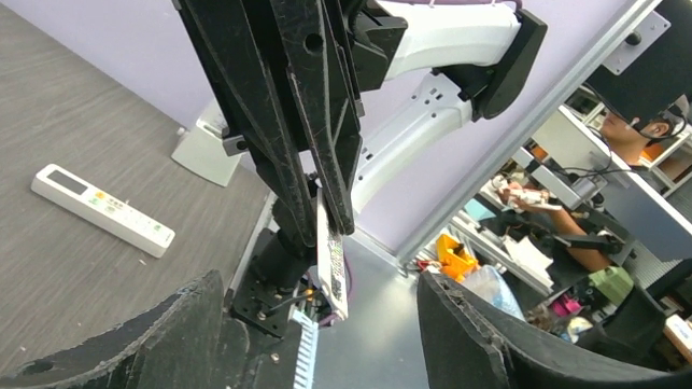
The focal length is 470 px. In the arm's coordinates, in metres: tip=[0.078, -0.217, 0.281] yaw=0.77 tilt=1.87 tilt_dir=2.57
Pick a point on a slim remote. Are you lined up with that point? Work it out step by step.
Slim remote: pixel (58, 184)
Going straight down, the gripper lands: below the image
Offset right in the image ≈ -0.166 m
Offset up in the image ≈ 0.317 m
Image right, in the arm's axes = (cos(yaw), sin(yaw)) = (cos(0.77), sin(0.77)) = (0.718, 0.696)
Image up, in the arm's axes = (-sin(yaw), cos(yaw)) = (-0.696, 0.718)
Move = offset right · image right + offset up · image up = -0.166 · (0.718, 0.696) + 0.317 · (-0.696, 0.718) = (-0.340, 0.112) m
New position = tip + move = (0.078, -0.217) + (-0.340, 0.112) = (-0.262, -0.105) m
Length of the move = √((-0.340)² + 0.112²) = 0.358 m
Lined up (within 0.02 m)? 0.358 ≥ 0.02, so no
